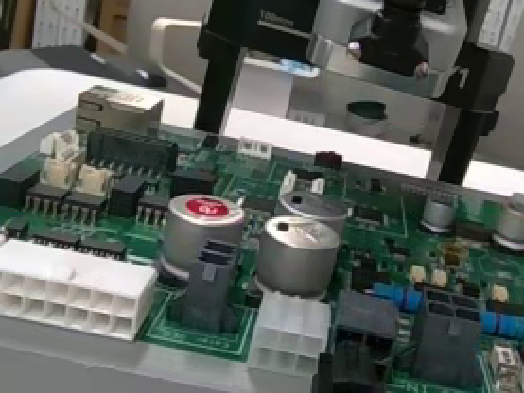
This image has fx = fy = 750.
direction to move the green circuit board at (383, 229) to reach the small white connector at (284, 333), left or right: left
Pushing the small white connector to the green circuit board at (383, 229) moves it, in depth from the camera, farther
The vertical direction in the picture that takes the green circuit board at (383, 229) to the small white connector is down.
